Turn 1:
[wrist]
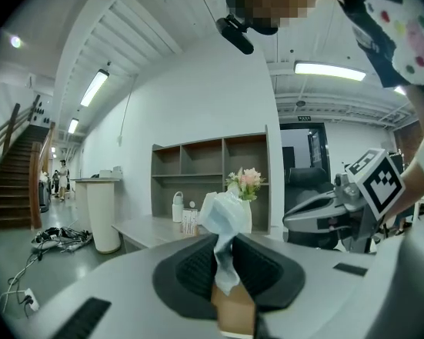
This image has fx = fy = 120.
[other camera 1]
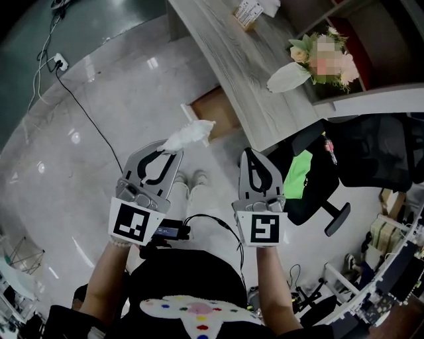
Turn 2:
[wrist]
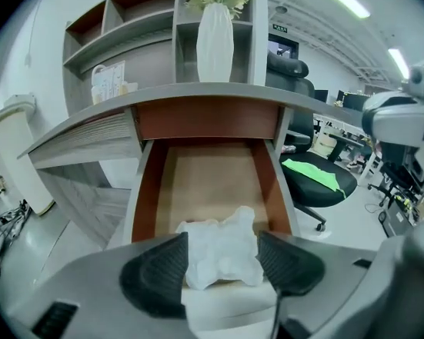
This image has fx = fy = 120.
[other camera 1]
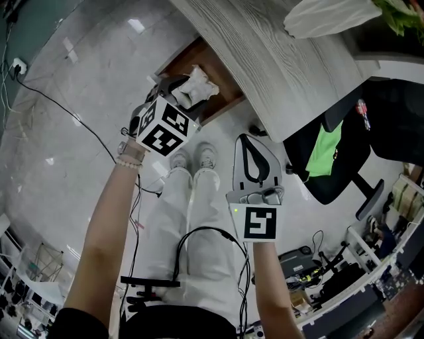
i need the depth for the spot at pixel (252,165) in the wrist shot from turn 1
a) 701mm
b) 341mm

a

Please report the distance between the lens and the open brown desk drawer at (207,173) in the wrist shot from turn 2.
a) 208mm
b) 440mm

a

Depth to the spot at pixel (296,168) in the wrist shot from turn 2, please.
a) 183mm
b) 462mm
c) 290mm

b

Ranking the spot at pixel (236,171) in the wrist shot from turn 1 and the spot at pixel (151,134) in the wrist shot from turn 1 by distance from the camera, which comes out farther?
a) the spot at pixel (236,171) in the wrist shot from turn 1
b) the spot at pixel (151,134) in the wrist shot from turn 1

b

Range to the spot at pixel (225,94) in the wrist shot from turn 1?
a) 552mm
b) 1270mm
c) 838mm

c

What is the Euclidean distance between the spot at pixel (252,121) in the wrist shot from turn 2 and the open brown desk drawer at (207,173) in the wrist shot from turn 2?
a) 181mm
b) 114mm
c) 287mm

b

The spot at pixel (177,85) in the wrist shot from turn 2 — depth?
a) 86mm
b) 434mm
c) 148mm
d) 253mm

a

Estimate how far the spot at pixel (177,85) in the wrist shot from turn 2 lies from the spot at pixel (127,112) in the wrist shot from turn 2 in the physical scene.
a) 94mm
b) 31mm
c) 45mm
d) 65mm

a

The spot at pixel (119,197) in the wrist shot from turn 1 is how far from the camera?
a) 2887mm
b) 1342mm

b

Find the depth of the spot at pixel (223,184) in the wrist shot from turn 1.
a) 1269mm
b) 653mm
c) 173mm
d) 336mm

b

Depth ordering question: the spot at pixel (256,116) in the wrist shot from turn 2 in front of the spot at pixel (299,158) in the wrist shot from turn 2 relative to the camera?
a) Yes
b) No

a

